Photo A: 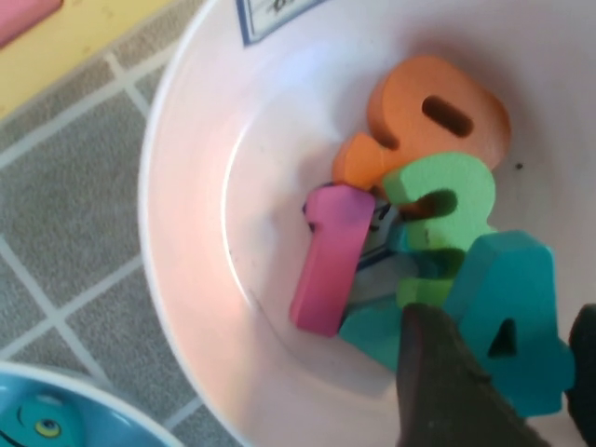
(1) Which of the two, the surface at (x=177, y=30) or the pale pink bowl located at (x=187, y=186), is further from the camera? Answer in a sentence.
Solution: Between the surface at (x=177, y=30) and the pale pink bowl located at (x=187, y=186), the more distant from the lens is the surface at (x=177, y=30).
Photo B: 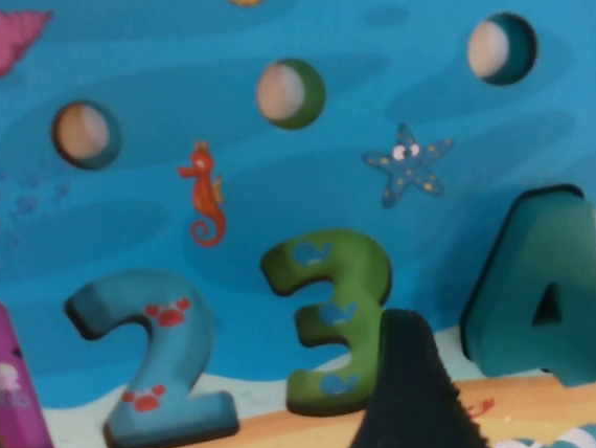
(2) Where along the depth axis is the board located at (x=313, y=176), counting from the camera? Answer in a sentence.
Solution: Looking through the camera, the board located at (x=313, y=176) is about 124 millimetres away.
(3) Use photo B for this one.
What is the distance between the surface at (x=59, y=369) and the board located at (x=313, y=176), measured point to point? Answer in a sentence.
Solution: The board located at (x=313, y=176) lies at a distance from the surface at (x=59, y=369) of about 66 millimetres.
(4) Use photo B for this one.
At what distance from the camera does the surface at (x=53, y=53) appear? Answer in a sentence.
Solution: The depth of the surface at (x=53, y=53) is 118 millimetres.
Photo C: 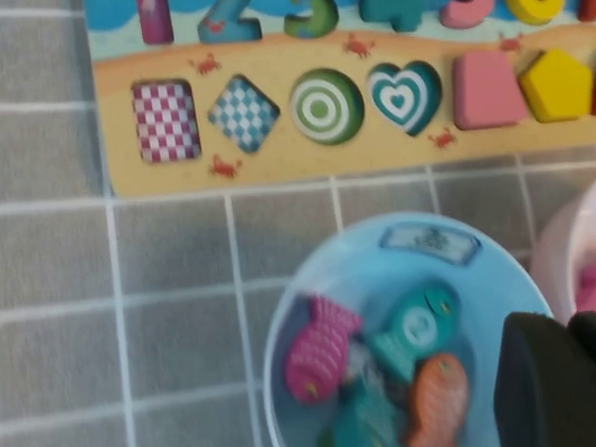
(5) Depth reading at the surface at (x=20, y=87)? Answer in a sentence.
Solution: Seen from the camera, the surface at (x=20, y=87) lies at a depth of 276 millimetres.
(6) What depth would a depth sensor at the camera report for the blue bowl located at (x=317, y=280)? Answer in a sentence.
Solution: The blue bowl located at (x=317, y=280) is at a depth of 273 millimetres.
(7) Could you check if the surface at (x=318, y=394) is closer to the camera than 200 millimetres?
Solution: no
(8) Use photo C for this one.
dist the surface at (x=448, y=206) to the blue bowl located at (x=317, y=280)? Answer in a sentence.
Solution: The distance separating the surface at (x=448, y=206) and the blue bowl located at (x=317, y=280) is roughly 79 millimetres.
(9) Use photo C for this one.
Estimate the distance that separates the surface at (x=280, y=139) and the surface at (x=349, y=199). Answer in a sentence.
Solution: Going straight from the surface at (x=280, y=139) to the surface at (x=349, y=199) covers 40 millimetres.
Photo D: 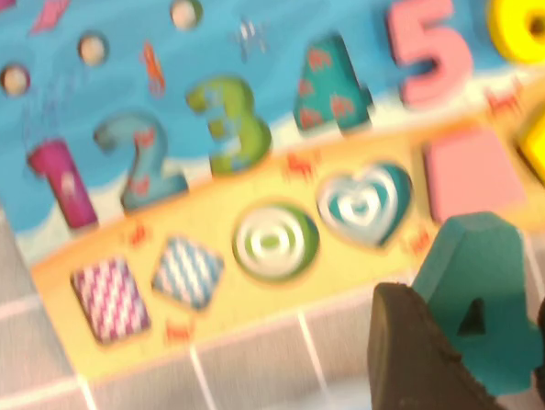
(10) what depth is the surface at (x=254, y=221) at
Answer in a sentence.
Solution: From the viewpoint of this photo, the surface at (x=254, y=221) is 228 millimetres away.
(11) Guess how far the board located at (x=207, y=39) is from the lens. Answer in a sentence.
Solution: The camera's distance to the board located at (x=207, y=39) comes out to 220 millimetres.
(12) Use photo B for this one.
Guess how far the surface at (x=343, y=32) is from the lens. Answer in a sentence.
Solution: Seen from the camera, the surface at (x=343, y=32) lies at a depth of 118 millimetres.
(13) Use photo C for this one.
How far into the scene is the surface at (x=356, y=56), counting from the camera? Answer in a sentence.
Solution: From where the picture was taken, the surface at (x=356, y=56) is about 313 millimetres away.
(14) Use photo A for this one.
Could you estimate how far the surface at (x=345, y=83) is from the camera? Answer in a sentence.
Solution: Judging by eye, the surface at (x=345, y=83) is 142 millimetres from the camera.
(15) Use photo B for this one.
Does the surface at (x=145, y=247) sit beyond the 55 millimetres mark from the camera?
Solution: yes
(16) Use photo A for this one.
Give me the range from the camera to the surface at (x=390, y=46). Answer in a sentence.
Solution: From where the picture was taken, the surface at (x=390, y=46) is about 139 millimetres away.
